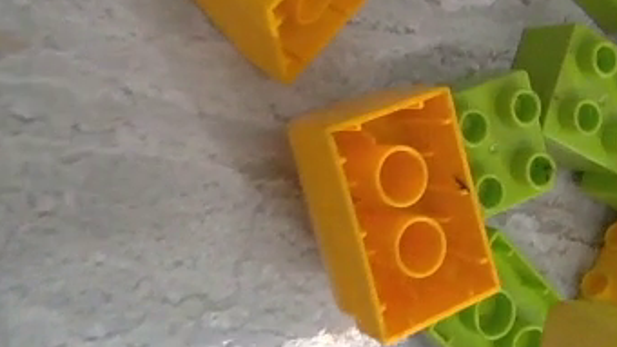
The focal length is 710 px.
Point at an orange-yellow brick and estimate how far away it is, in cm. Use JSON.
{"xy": [396, 209], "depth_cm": 15.8}
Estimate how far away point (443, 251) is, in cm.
15.4
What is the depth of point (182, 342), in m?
0.165
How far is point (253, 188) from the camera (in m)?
0.172
